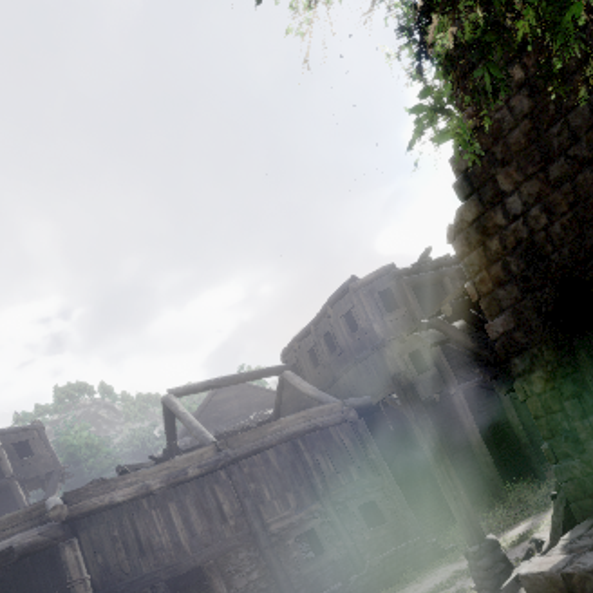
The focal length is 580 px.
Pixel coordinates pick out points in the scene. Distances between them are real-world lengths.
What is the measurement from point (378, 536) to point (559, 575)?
12.2 metres

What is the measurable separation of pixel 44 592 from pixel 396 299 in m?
15.6

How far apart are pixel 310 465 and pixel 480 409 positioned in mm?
10119

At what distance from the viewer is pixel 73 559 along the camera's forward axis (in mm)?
14259

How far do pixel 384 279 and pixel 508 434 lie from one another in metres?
9.54

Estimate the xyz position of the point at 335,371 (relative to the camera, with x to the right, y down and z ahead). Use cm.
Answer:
(185, 350, 2648)

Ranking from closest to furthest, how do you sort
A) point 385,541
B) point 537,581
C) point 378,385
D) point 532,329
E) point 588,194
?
point 537,581
point 588,194
point 532,329
point 385,541
point 378,385

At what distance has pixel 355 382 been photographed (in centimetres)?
2499

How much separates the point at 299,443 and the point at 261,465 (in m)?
1.46

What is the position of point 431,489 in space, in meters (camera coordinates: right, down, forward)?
(6.18, 8.89, 25.15)

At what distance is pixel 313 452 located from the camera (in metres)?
19.4

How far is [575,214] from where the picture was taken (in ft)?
28.5

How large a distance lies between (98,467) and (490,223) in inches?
1911

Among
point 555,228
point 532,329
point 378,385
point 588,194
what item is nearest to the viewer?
point 588,194

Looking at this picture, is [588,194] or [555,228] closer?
[588,194]

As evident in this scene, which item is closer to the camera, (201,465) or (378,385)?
(201,465)

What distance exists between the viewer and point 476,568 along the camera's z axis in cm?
971

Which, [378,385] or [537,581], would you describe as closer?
[537,581]

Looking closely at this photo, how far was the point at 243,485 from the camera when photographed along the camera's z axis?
18.2 m

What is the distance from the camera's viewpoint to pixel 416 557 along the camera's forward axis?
50.9 ft

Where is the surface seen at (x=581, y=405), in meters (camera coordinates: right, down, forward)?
(4.88, 1.85, 9.11)

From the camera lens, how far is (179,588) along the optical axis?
81.3 feet

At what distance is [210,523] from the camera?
17.5 m
